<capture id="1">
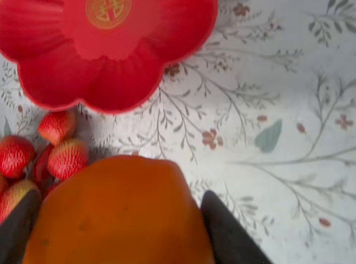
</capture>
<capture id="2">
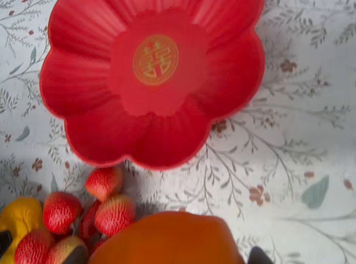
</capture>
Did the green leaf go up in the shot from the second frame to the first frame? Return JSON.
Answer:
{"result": "yes"}
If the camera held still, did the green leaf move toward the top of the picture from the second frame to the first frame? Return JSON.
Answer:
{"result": "yes"}
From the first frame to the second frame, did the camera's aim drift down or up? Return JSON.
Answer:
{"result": "up"}
